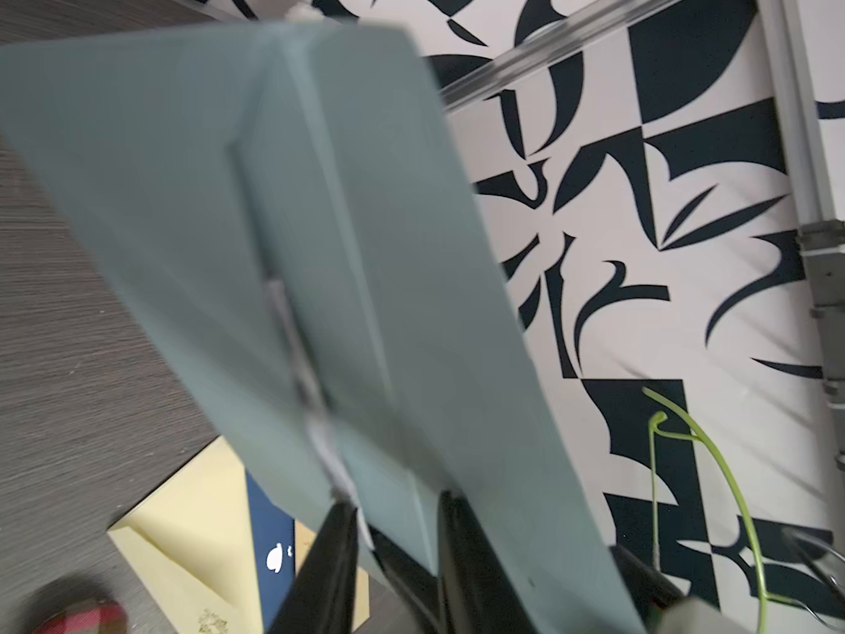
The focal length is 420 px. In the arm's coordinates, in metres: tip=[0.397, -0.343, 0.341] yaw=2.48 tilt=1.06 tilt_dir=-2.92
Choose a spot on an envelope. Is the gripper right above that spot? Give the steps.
Envelope: pixel (214, 573)
Going straight down, the gripper lands at: (62, 449)
Offset right in the image ~ 0.123 m
Offset up in the image ~ -0.102 m
Image right, in the arm's axes = (cos(yaw), sin(yaw)) = (cos(2.48), sin(2.48)) = (-0.789, 0.614)
Image up, in the arm's axes = (-sin(yaw), cos(yaw)) = (-0.614, -0.789)
Move = offset right * image right + offset up * image up = 0.123 * (-0.789, 0.614) + (-0.102) * (-0.614, -0.789) = (-0.034, 0.156) m
Goal = tip + move = (0.397, -0.343) + (-0.034, 0.156) = (0.363, -0.187) m
Distance to move = sqrt((-0.034)**2 + 0.156**2) = 0.160 m
Lined up (within 0.02 m)? 0.160 >= 0.02, so no
